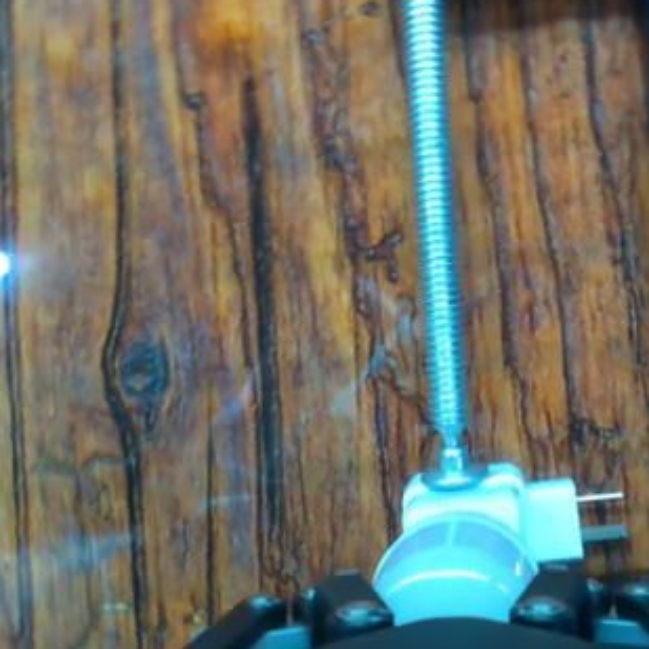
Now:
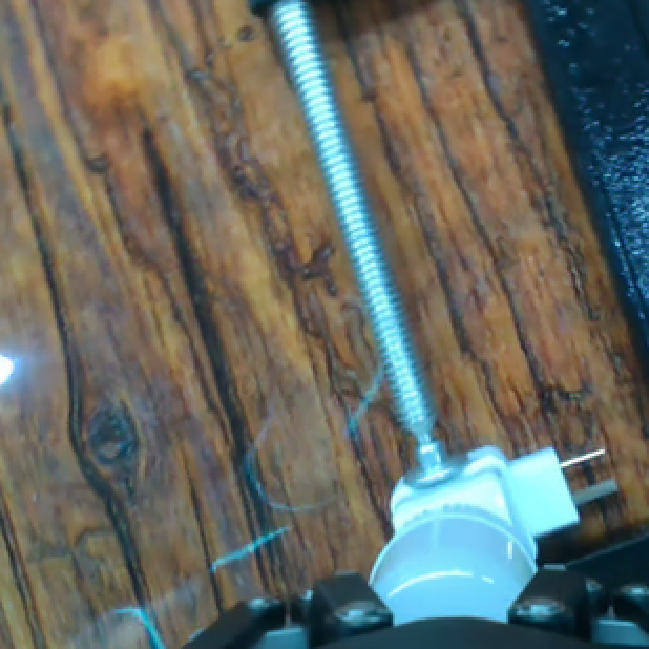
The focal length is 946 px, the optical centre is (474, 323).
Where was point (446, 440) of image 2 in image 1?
[469, 447]
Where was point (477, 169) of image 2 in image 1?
[562, 192]
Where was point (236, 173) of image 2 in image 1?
[326, 141]
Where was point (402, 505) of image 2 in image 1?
[414, 502]
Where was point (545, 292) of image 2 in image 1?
[599, 327]
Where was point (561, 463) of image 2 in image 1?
[577, 496]
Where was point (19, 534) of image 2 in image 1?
[28, 444]
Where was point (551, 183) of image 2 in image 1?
[630, 223]
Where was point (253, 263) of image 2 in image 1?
[321, 233]
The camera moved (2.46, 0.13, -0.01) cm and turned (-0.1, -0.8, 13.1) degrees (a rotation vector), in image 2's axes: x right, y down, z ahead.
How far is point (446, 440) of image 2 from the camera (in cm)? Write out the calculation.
Same point in image 1: (469, 447)
Lens distortion: small
Corrected for the turn = (469, 447) rotated by (0.1, 0.8, -13.1) degrees = (510, 442)
Disparity in x = 510 - 446 = 64 px
Pixels from centre = 510 - 474 = 36 px
Depth = (focal length * move right - pixels from centre * move ahead) / disparity = (946 * 2.46 - 36 * (-0.01)) / 64 = (2327.16 - (-0.36)) / 64 = 2327.52 / 64 = 36.4 cm
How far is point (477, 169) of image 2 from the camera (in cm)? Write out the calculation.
Same point in image 1: (562, 192)
Lens distortion: small
Corrected for the turn = (562, 192) rotated by (0.1, 0.8, -13.1) degrees = (543, 172)
Disparity in x = 543 - 477 = 66 px
Pixels from centre = 543 - 474 = 69 px
Depth = (focal length * move right - pixels from centre * move ahead) / disparity = (946 * 2.46 - 69 * (-0.01)) / 66 = (2327.16 - (-0.69)) / 66 = 2327.85 / 66 = 35.3 cm
